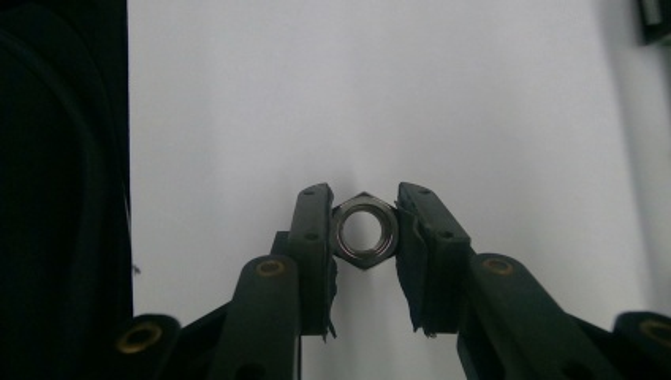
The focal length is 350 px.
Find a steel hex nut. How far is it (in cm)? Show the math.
Position in the image: (364, 258)
Edges: (364, 193), (364, 268)
Size in the image = 268 - 193 = 75 px
Real size ≈ 2.1 cm
Distance = focal length * real size / size in the image = 350 * 2.1 / 75 = 9.8 cm
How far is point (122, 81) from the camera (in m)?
0.14
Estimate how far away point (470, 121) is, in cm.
13.8
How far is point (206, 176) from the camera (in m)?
0.13
